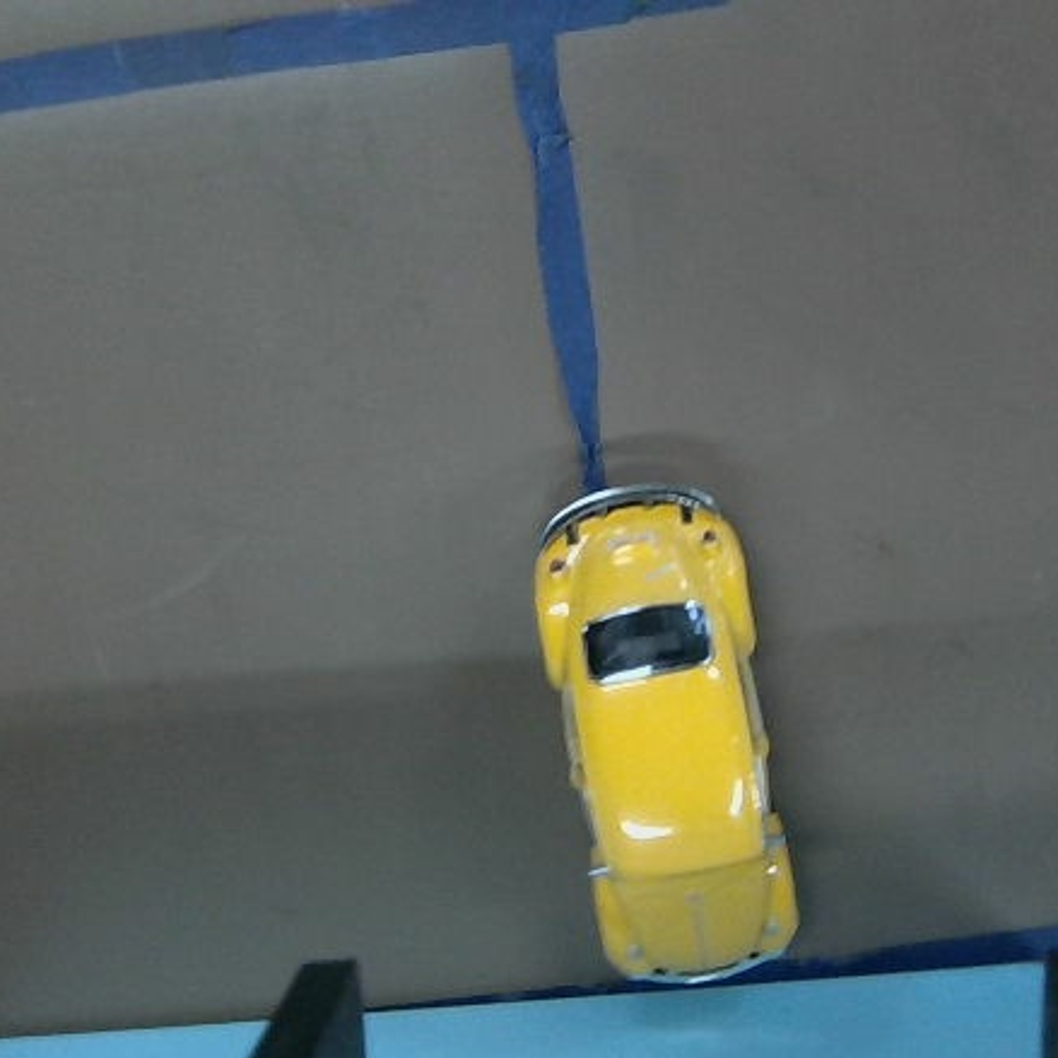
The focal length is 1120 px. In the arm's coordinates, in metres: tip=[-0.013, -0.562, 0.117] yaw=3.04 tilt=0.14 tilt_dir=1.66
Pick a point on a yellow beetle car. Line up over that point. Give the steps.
Yellow beetle car: at (647, 632)
Spot straight below the gripper: (657, 755)
Error right in the picture ≈ -0.002 m
Error up in the picture ≈ 0.026 m
Picture right, in the arm's axes = (cos(yaw), sin(yaw)) = (cos(3.04), sin(3.04)) = (-0.995, 0.101)
Picture up, in the arm's axes = (-sin(yaw), cos(yaw)) = (-0.101, -0.995)
Move = error right × picture right + error up × picture up = -0.002 × (-0.995, 0.101) + 0.026 × (-0.101, -0.995) = (-0.001, -0.026) m
Goal = tip + move = (-0.013, -0.562) + (-0.001, -0.026) = (-0.014, -0.588) m
Length of the move = √((-0.001)² + (-0.026)²) = 0.026 m
Lined up to begin with (within 0.02 m)? 0.026 ≥ 0.02, so no
